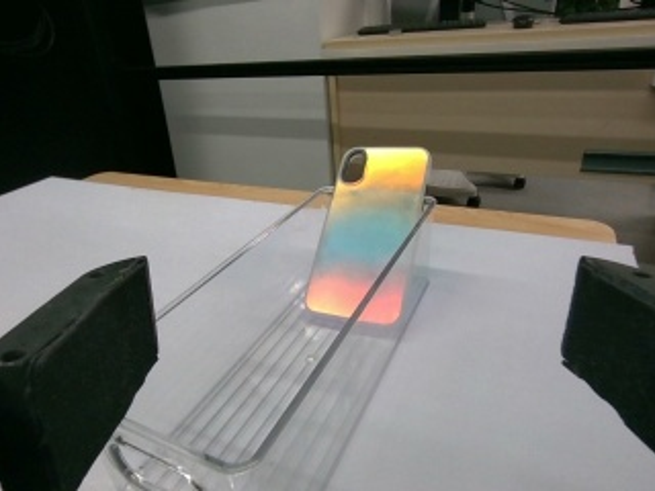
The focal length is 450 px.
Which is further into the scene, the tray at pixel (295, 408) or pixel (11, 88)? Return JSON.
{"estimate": "pixel (11, 88)"}

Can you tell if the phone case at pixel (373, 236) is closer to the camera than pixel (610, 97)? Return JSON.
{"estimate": true}

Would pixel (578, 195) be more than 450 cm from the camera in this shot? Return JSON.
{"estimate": false}

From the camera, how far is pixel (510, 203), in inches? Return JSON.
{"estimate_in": 77.3}

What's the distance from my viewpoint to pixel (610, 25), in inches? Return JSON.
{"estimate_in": 45.3}

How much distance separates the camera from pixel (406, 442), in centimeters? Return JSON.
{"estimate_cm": 23.2}

